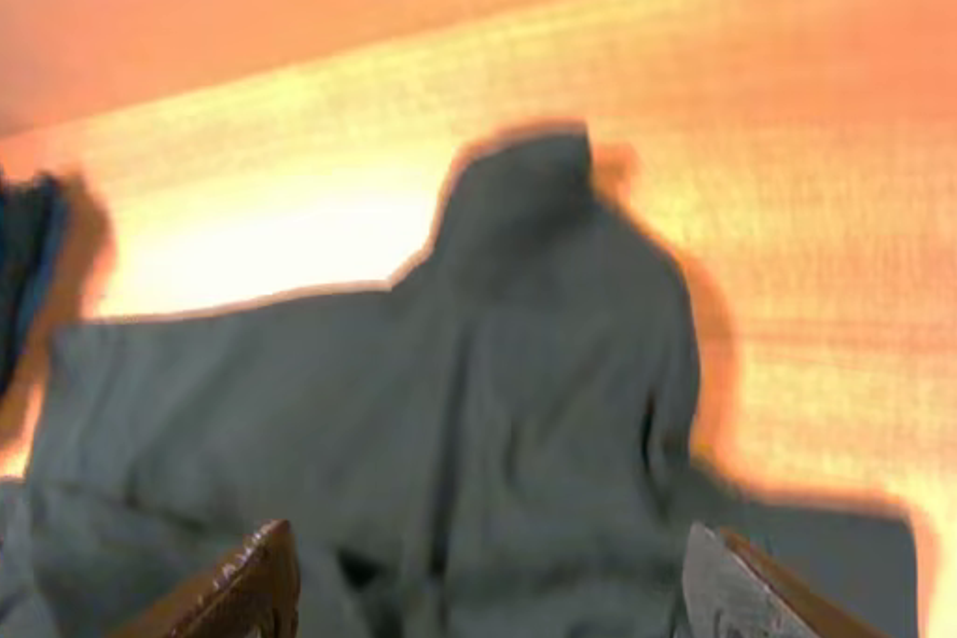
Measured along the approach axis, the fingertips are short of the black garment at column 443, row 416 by 8.7 in.
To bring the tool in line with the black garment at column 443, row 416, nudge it left.
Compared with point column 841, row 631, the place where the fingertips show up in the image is higher.
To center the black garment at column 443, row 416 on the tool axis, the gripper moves 1.4 in to the left and 4.6 in down.
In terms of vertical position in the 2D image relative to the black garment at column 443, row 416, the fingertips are further down.
